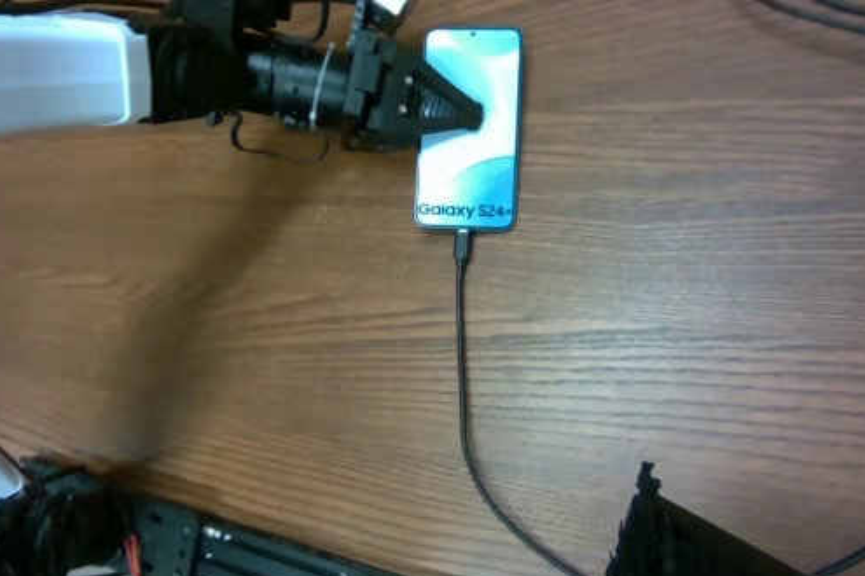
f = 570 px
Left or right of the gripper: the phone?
right
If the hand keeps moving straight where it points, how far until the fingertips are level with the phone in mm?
approx. 376 millimetres
